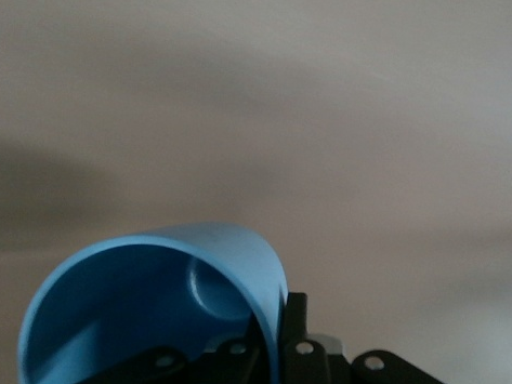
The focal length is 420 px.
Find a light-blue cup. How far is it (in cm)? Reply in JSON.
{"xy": [182, 287], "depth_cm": 21.5}
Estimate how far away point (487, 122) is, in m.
0.498
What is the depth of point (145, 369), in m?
0.109
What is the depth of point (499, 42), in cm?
45.8
